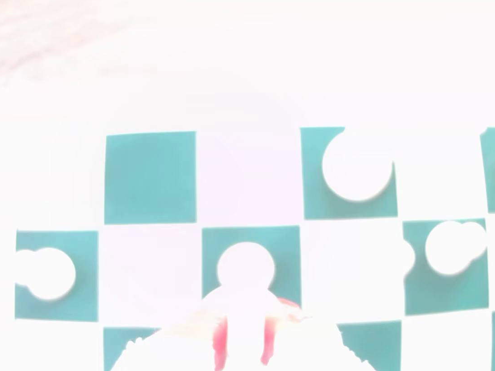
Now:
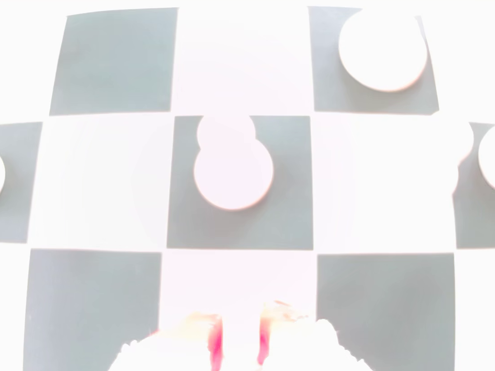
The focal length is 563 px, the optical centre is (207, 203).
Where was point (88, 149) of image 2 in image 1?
[138, 252]
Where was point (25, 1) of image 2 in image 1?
[65, 114]
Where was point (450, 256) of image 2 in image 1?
[399, 322]
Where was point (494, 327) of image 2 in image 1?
[430, 370]
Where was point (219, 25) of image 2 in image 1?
[230, 146]
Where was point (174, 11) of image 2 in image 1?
[193, 135]
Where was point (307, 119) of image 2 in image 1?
[297, 227]
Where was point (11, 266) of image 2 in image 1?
[89, 339]
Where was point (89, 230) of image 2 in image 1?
[145, 313]
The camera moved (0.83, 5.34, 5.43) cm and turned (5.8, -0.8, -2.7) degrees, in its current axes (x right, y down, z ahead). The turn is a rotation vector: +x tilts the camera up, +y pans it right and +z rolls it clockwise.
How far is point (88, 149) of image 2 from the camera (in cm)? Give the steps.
Match in image 1: (138, 252)
Lens distortion: small
Without the rotation = (138, 252) rotated by (-5.8, 0.8, 2.7) degrees = (141, 307)
Shift in y = 307 - 149 = 158 px
Pixels from centre = 307 - 203 = 104 px
Depth = (focal length × move down - pixels from centre × move ahead) / shift = (563 × 5.34 - 104 × 5.43) / 158 = (3006.42 - 564.72) / 158 = 2441.7 / 158 = 15.5 cm
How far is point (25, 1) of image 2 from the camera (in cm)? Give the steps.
Match in image 1: (65, 114)
Lens distortion: too large to triangulate
Depth ≈ 17.2 cm
